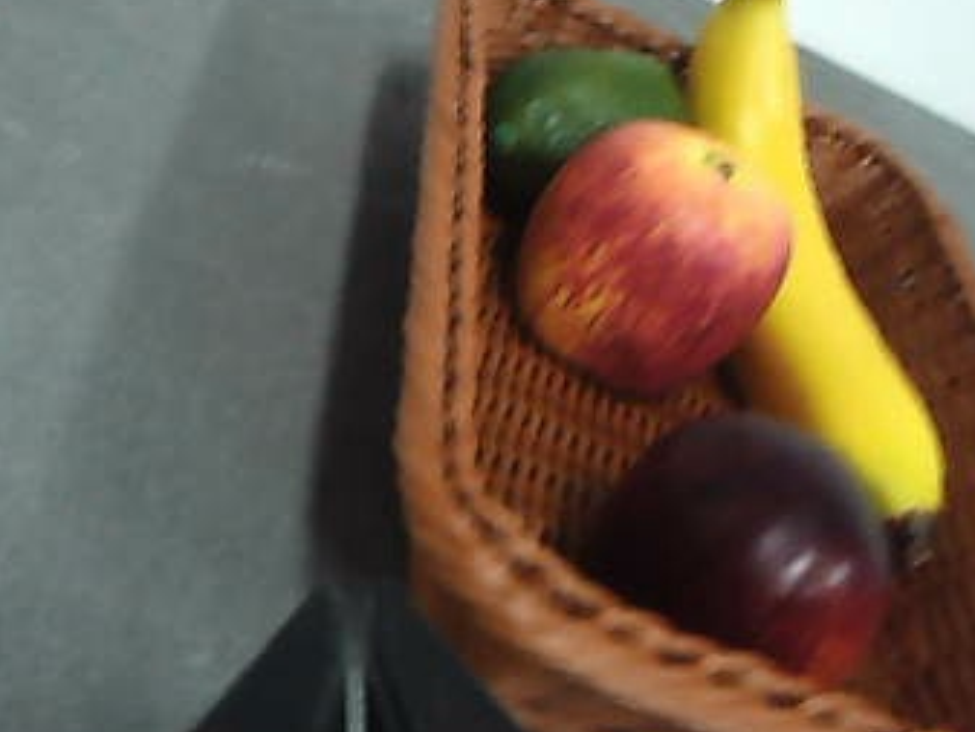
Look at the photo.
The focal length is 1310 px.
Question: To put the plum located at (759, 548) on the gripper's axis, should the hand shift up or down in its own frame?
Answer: In gripper coordinates, the vertical direction toward the plum located at (759, 548) is down.

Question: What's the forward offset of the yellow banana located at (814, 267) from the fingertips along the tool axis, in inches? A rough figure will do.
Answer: 11 in forward.

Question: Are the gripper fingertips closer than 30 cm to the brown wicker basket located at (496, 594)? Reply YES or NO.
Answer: YES

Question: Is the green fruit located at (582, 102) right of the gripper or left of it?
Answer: Pretty sure it's right.

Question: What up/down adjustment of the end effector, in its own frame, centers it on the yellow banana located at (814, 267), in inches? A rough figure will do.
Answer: The up/down offset of the yellow banana located at (814, 267) from the tool axis, in the gripper frame, is 2 in down.

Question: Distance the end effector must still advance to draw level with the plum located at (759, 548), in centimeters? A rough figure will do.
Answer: The plum located at (759, 548) is 13 cm ahead.

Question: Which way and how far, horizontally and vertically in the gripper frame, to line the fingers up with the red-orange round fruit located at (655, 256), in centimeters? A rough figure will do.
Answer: Move 8 cm to the right and 4 cm down.

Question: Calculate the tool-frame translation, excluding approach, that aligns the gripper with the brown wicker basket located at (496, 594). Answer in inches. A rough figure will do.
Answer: To line the gripper up with the brown wicker basket located at (496, 594) in its own frame, it should move 1 in to the right and 2 in down.

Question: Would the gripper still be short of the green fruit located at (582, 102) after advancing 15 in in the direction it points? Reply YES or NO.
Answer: NO

